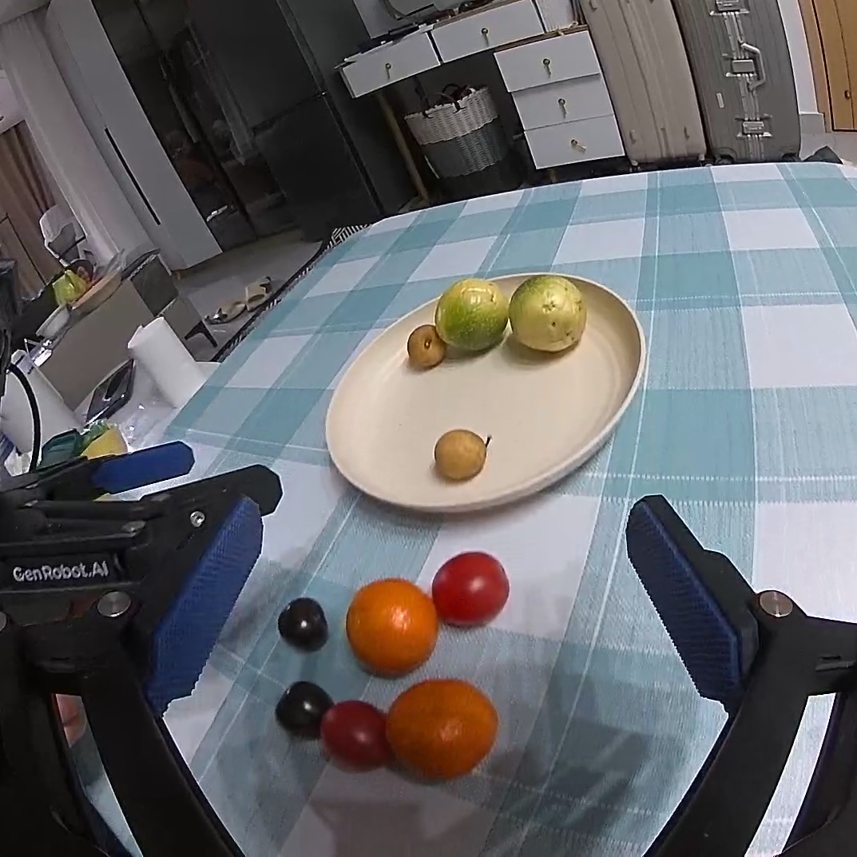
Does the small red tomato seen at column 472, row 588 need to move down or up in the image so that it reaches the cream plate seen at column 548, row 408?
1. down
2. up
Answer: 2.
If the robot picked up the cream plate seen at column 548, row 408 and carried it to the small red tomato seen at column 472, row 588, would that object end up farther from the camera or closer to it than where it started?
1. farther
2. closer
Answer: 2.
Camera directions only: what left/right, up/down and forward/back move takes the small brown fruit seen at column 459, row 451 to the small red tomato seen at column 472, row 588?
1. 0.004m to the right / 0.046m down / 0.062m back
2. 0.004m to the right / 0.046m up / 0.062m back
Answer: 1.
